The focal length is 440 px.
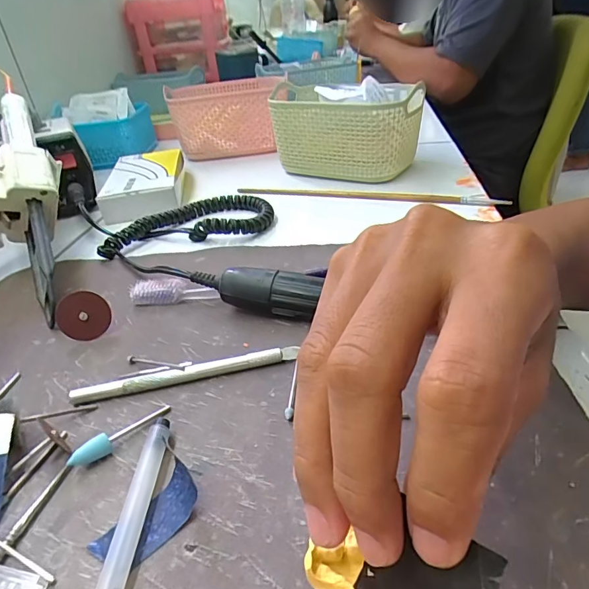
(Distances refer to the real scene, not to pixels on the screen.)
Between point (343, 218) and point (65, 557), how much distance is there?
0.373m

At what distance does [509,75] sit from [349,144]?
0.692 m

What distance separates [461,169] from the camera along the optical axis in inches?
19.18

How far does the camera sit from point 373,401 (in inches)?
3.99

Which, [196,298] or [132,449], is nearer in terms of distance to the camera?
[132,449]

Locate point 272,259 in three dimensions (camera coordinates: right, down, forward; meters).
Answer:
(-0.018, -0.028, 0.351)

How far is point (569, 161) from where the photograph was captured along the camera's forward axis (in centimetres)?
233.1

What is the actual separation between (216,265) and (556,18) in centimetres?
113.1

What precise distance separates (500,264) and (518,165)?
1.124 metres

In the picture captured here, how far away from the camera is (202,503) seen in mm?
182

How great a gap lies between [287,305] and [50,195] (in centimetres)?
21.2

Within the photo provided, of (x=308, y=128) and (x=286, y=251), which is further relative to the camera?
(x=308, y=128)

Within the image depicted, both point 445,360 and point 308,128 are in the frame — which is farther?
point 308,128

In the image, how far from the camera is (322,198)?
1.496ft

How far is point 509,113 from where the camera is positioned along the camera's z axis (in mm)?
997

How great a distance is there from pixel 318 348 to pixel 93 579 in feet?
0.417

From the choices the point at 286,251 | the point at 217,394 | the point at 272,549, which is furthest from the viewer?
the point at 286,251

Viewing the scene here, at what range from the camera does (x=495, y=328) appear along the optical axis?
0.318 ft

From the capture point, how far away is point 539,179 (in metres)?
1.088

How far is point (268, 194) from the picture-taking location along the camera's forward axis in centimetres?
47.3

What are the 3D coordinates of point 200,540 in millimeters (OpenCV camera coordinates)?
(-36, 95, 170)

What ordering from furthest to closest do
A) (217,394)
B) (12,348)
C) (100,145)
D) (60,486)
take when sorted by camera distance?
(100,145) → (12,348) → (217,394) → (60,486)

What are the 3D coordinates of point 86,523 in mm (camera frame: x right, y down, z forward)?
(-85, 94, 180)
